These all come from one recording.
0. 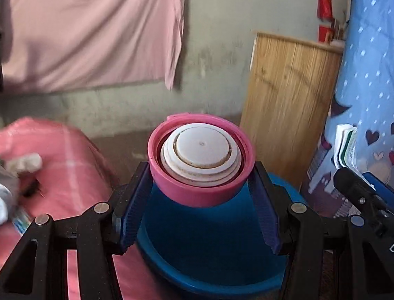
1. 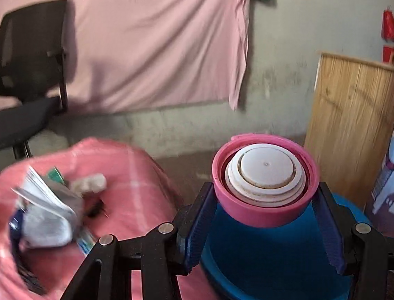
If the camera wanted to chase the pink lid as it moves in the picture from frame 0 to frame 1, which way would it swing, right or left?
right
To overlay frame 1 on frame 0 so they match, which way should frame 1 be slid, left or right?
left
